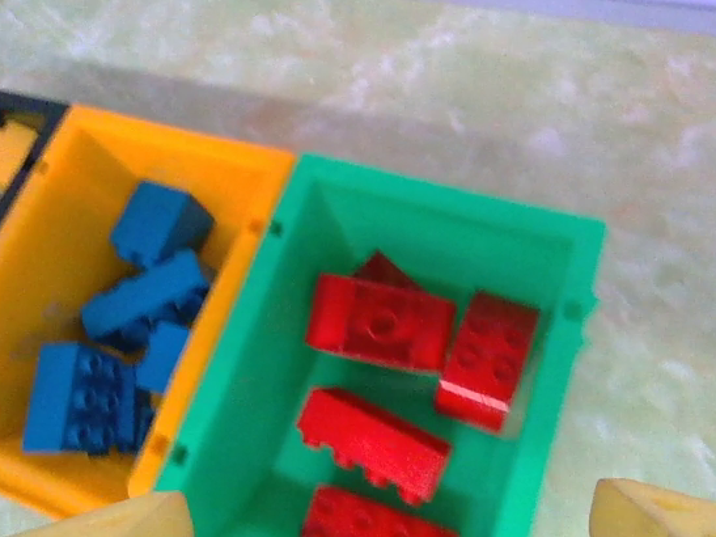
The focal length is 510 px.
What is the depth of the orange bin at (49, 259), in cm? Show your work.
Physical size: about 18.3 cm
Edge pixels: (9, 496), (171, 128)
Apparent size = sqrt((171 - 9)^2 + (496 - 128)^2) = 402 px
Depth = focal length * physical size / apparent size = 510 * 18.3 / 402 = 23.2 cm
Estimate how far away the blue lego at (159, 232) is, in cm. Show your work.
Physical size: about 4.5 cm
Edge pixels: (141, 267), (182, 191)
Apparent size = sqrt((182 - 141)^2 + (267 - 191)^2) = 86 px
Depth = focal length * physical size / apparent size = 510 * 4.5 / 86 = 26.7 cm
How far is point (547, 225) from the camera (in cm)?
17.8
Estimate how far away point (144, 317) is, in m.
0.256
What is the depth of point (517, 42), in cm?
29.7
